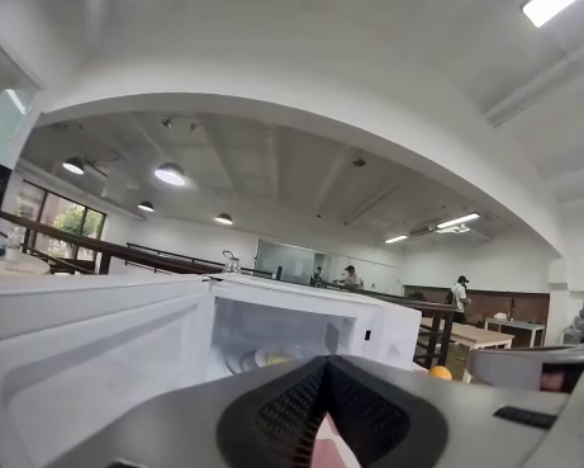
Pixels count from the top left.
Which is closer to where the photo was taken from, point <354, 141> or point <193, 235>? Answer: point <354, 141>
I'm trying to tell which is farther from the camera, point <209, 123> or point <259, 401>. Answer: point <209, 123>
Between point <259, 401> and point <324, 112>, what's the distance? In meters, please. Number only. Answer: 1.54
